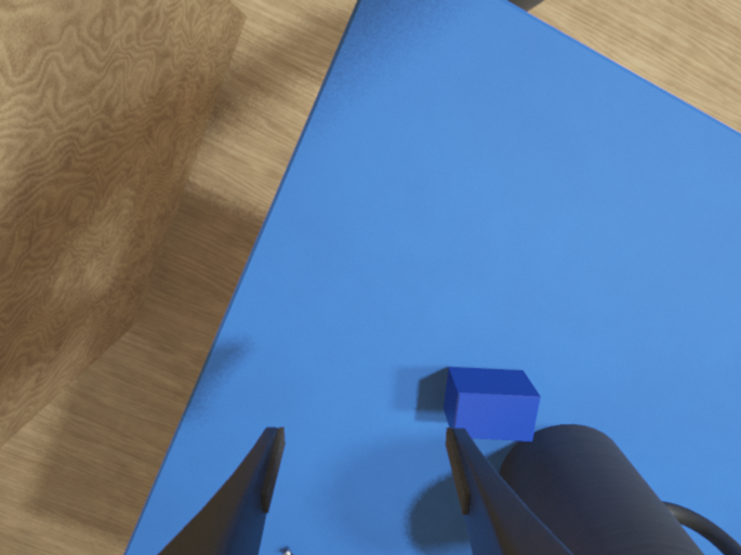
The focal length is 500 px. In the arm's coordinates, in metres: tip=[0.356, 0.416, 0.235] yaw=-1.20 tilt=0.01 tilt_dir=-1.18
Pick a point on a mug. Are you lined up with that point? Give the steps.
Mug: pixel (611, 511)
Going straight down, the gripper lands at: (361, 273)
Error right in the image ≈ 0.114 m
Error up in the image ≈ -0.094 m
Image right, in the arm's axes = (cos(yaw), sin(yaw)) = (cos(-1.20), sin(-1.20)) = (0.362, -0.932)
Image up, in the arm's axes = (-sin(yaw), cos(yaw)) = (0.932, 0.362)
Move = error right × image right + error up × image up = 0.114 × (0.362, -0.932) + (-0.094) × (0.932, 0.362) = (-0.046, -0.140) m
New position = tip + move = (0.356, 0.416) + (-0.046, -0.140) = (0.310, 0.276) m
Length of the move = √((-0.046)² + (-0.140)²) = 0.147 m
Lined up (within 0.02 m)? 0.147 ≥ 0.02, so no
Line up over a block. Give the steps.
Block: pixel (491, 402)
Going straight down, the gripper lands at: (361, 273)
Error right in the image ≈ 0.066 m
Error up in the image ≈ -0.060 m
Image right, in the arm's axes = (cos(yaw), sin(yaw)) = (cos(-1.20), sin(-1.20)) = (0.362, -0.932)
Image up, in the arm's axes = (-sin(yaw), cos(yaw)) = (0.932, 0.362)
Move = error right × image right + error up × image up = 0.066 × (0.362, -0.932) + (-0.060) × (0.932, 0.362) = (-0.032, -0.083) m
New position = tip + move = (0.356, 0.416) + (-0.032, -0.083) = (0.324, 0.333) m
Length of the move = √((-0.032)² + (-0.083)²) = 0.089 m
Already lined up (within 0.02 m)? 0.089 ≥ 0.02, so no
